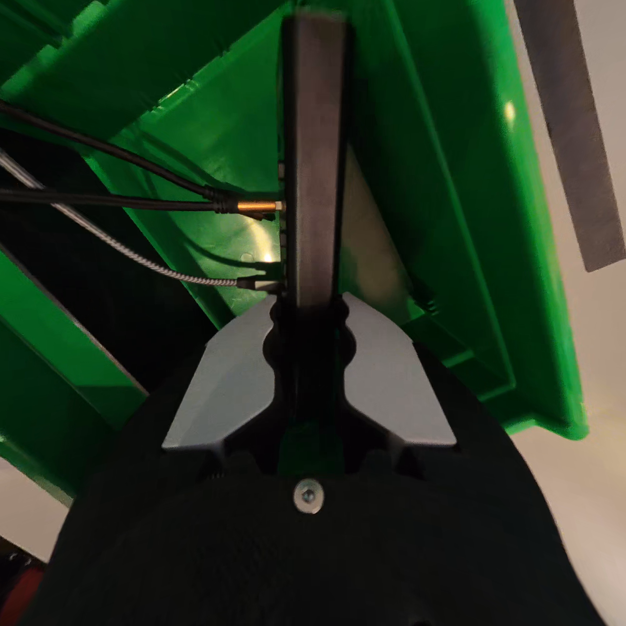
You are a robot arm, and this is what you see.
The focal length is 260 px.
In camera coordinates, the bin seen at [440, 169] has a depth of 0.088 m.
The camera is separated from the long dark hub seen at [318, 162] by 0.101 m.
The image puts the gold plug seen at [252, 206] at a depth of 0.125 m.
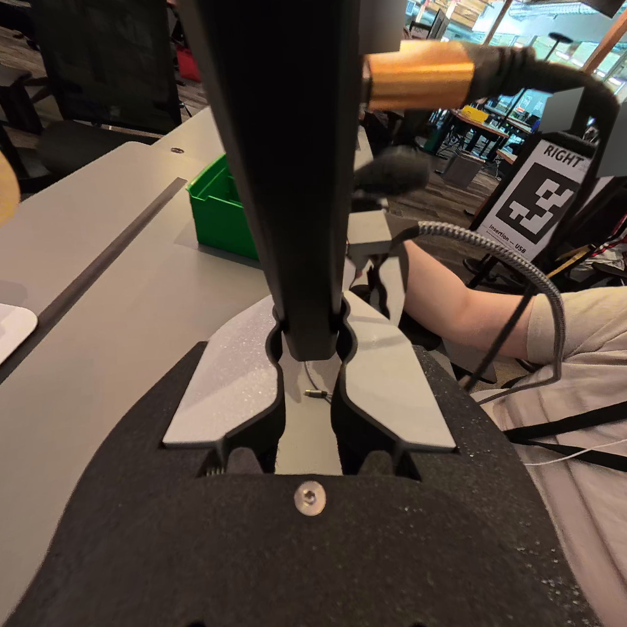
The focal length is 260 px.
In camera coordinates, the marker sign seen at [536, 200] has a depth of 0.691 m.
The camera is separated from the spot at [117, 103] by 1.177 m.
The image puts the orange-collared plug seen at [419, 79] at a depth of 0.047 m.
